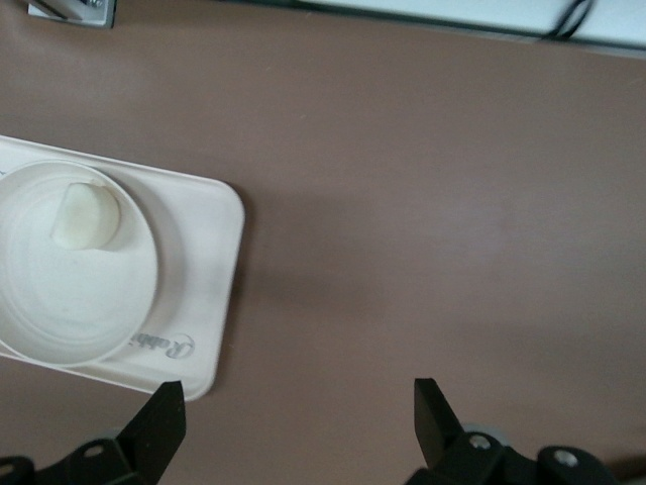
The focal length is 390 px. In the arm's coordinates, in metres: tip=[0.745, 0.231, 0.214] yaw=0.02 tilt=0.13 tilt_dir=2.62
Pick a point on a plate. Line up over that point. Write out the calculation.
Plate: at (73, 305)
Where the gripper would land: (337, 296)
Gap right in the picture ≈ -0.271 m
Gap up in the picture ≈ -0.011 m
Picture right, in the arm's axes = (cos(yaw), sin(yaw)) = (cos(0.02), sin(0.02)) = (1.000, 0.020)
Picture up, in the arm's axes = (-sin(yaw), cos(yaw)) = (-0.020, 1.000)
Move = gap right * picture right + gap up * picture up = -0.271 * (1.000, 0.020) + (-0.011) * (-0.020, 1.000) = (-0.271, -0.016) m
Goal = tip + move = (0.745, 0.231) + (-0.271, -0.016) = (0.474, 0.215) m
Length of the move = sqrt((-0.271)^2 + (-0.016)^2) = 0.271 m
Lined up to begin with (within 0.02 m)? 0.271 >= 0.02, so no
